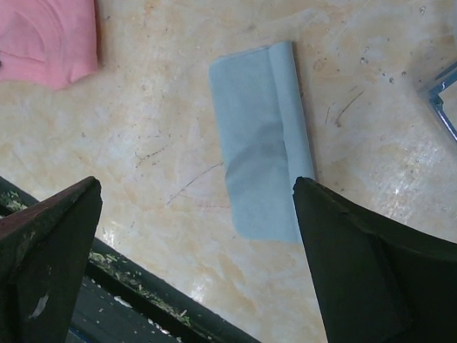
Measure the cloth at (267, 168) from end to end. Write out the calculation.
Actual span ≈ 13.6 cm
Edges: (248, 51), (280, 240)
Span in the image = √((280 − 248)² + (240 − 51)²) = 192 px
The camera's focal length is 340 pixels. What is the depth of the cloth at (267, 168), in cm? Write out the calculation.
Depth = focal length × actual span / span in the image = 340 × 13.6 / 192 = 24.1 cm
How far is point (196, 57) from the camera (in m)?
0.25
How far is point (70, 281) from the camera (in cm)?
11.2
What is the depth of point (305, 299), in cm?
24.6
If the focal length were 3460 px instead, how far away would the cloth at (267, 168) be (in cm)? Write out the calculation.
Depth = focal length × actual span / span in the image = 3460 × 13.6 / 192 = 245.1 cm
